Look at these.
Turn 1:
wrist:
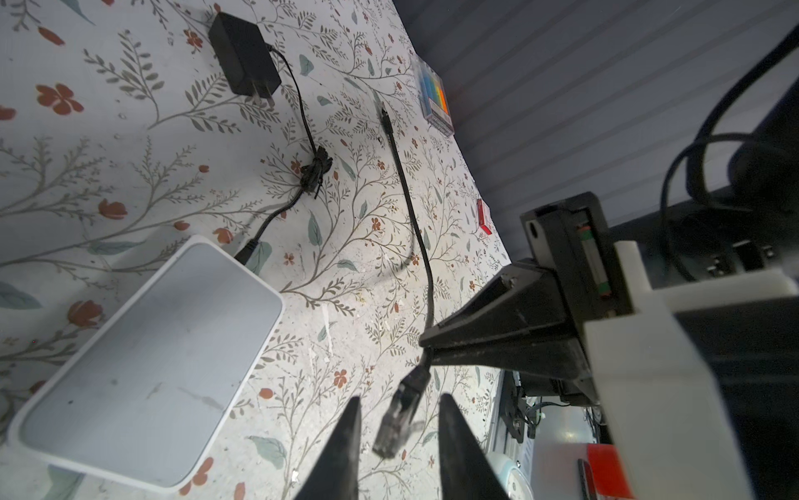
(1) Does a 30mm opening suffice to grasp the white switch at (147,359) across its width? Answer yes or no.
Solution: No
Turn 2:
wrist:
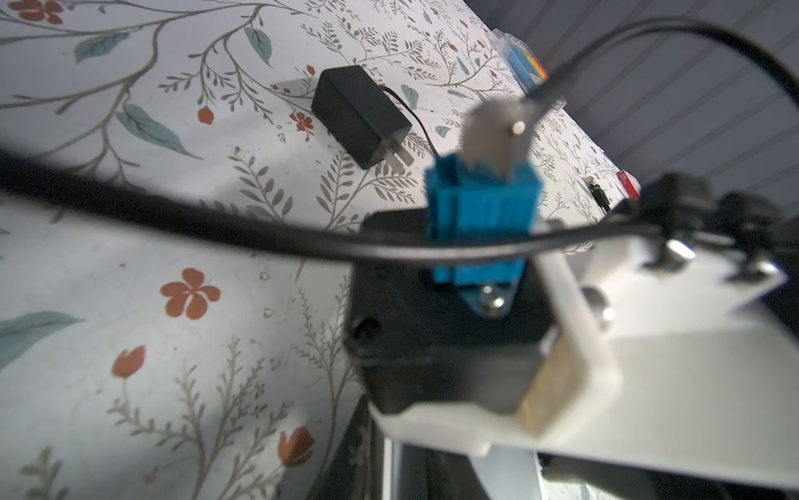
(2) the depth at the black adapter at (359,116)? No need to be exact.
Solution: Around 155mm
